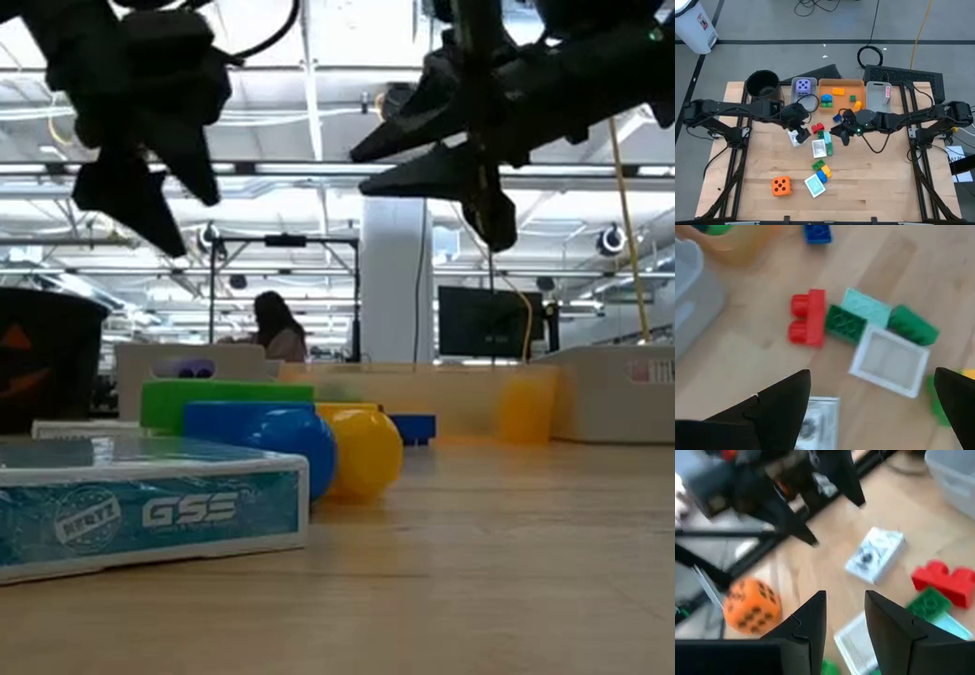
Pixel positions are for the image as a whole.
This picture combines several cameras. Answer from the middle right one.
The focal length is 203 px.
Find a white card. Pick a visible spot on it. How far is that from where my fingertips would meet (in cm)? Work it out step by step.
Where the fingertips would meet: at (871, 375), depth: about 11.0 cm
White card: at (889, 360), depth: about 24.8 cm
Ahead = object depth - fingertip depth = 24.8 - 11.0 = 13.8 cm
Right of the fingertips: about 3.5 cm
Down from the fingertips: about 0.7 cm
Distance = sqrt(ahead^2 + right^2 + down^2) = sqrt(13.8^2 + 3.5^2 + 0.7^2) = 14.3 cm
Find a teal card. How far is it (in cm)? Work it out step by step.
Location: (865, 306)
Opposite edges: (843, 297), (888, 318)
Apparent size = sqrt((888 - 843)^2 + (318 - 297)^2) = 50 px
Actual size: about 6.4 cm
Depth = focal length * actual size / apparent size = 203 * 6.4 / 50 = 26.0 cm
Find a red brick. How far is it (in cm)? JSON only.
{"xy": [807, 317], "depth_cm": 21.8}
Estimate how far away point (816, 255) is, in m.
0.27
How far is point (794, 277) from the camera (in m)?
0.25
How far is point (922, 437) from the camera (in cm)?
26.1
